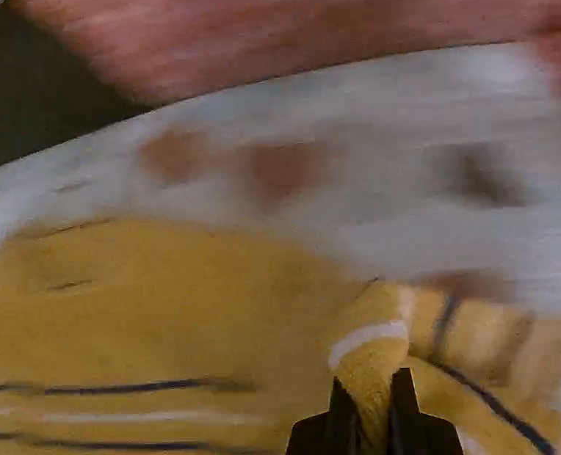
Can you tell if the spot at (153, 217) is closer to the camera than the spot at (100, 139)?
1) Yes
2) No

1)

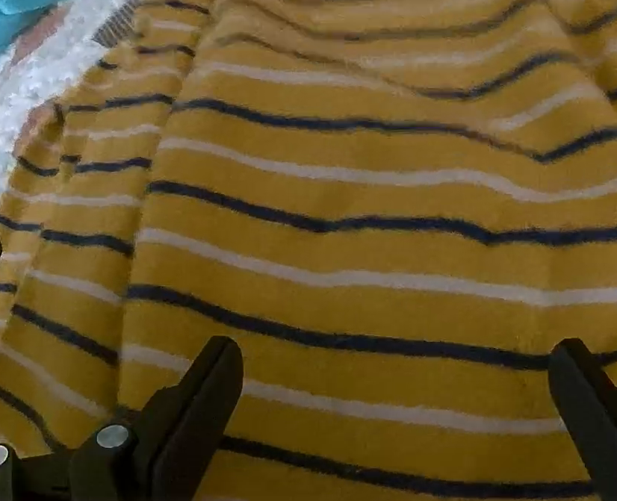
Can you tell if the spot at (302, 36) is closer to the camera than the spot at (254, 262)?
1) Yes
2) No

2)

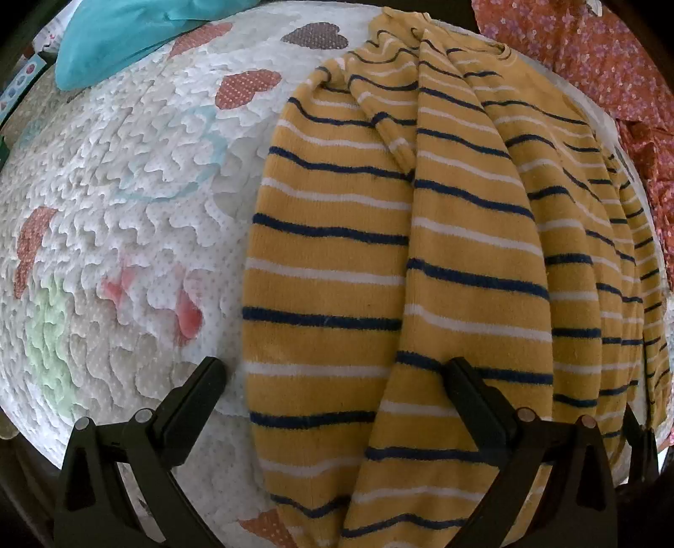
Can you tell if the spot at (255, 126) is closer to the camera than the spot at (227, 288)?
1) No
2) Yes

1)

